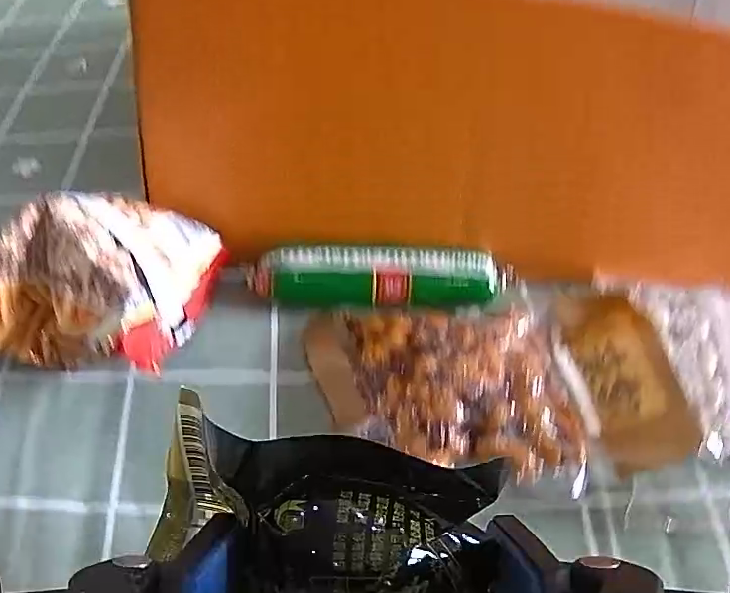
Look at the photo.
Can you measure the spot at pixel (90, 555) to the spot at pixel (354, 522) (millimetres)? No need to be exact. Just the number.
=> 103
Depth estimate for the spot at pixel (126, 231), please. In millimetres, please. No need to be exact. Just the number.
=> 221
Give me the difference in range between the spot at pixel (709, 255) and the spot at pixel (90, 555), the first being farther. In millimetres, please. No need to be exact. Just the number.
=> 85
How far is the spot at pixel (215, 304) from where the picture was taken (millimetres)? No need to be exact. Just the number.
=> 259
